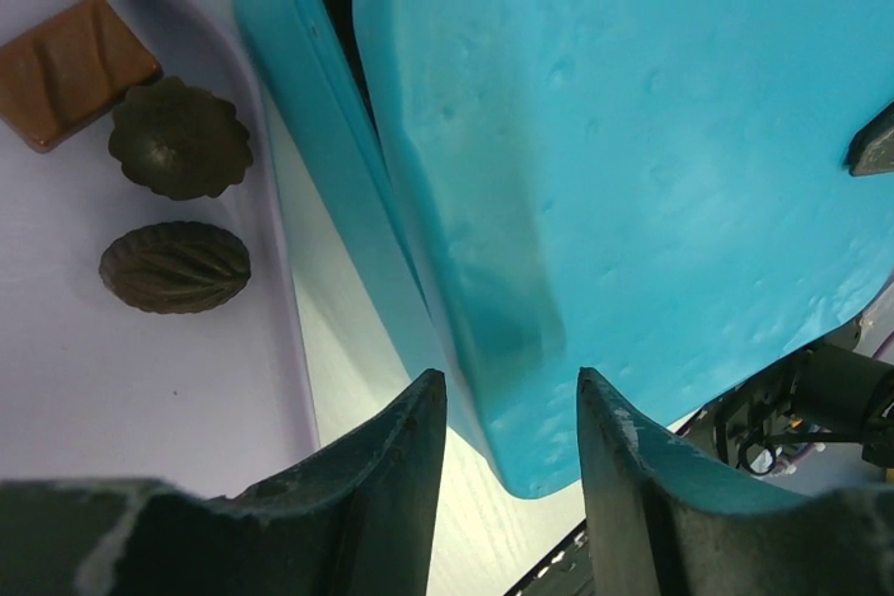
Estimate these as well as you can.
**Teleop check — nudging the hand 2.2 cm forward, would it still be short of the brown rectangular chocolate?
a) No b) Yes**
b)

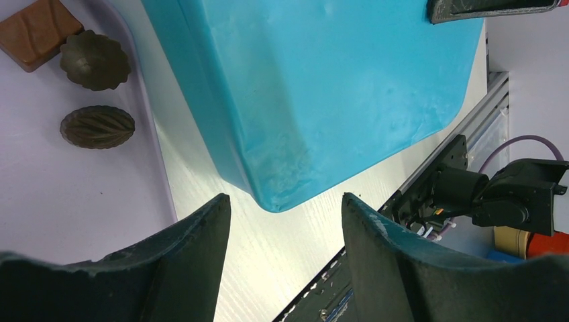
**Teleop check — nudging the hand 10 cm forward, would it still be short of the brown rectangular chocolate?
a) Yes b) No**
b)

